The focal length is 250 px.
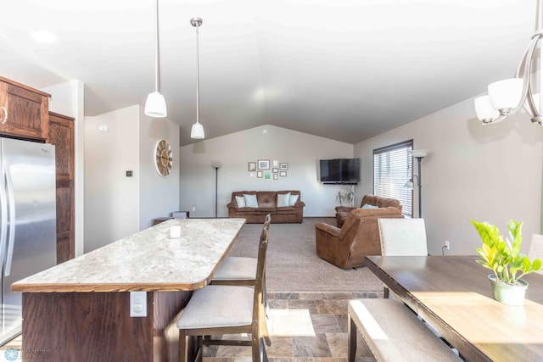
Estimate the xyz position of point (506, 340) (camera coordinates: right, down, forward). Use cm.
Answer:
(87, 59, 94)

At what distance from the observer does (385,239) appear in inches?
84.1

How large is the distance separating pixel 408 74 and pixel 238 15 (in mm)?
2073

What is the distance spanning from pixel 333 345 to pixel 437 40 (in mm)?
2797

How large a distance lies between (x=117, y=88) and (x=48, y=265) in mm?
2385

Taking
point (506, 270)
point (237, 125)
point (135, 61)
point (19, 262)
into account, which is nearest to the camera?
point (506, 270)

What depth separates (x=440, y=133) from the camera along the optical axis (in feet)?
12.6

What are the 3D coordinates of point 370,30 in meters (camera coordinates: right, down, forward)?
(0.93, -1.41, 2.38)

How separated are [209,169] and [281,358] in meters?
6.79

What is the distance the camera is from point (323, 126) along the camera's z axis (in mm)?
6785

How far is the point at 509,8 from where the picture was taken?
5.93ft

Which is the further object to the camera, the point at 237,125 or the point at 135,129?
the point at 237,125

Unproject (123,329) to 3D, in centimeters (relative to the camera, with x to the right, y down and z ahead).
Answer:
(-68, 68, 115)

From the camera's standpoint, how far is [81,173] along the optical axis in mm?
3117

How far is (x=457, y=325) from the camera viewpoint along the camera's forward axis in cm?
104

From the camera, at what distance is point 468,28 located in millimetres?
2076

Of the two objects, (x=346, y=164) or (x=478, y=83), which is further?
(x=346, y=164)

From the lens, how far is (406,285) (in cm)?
142

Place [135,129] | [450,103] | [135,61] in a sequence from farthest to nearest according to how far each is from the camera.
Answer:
[135,129] → [450,103] → [135,61]

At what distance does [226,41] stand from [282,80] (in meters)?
1.39

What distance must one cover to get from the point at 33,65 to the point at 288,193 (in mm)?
6086

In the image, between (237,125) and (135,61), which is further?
(237,125)

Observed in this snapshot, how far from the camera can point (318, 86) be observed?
13.1 ft
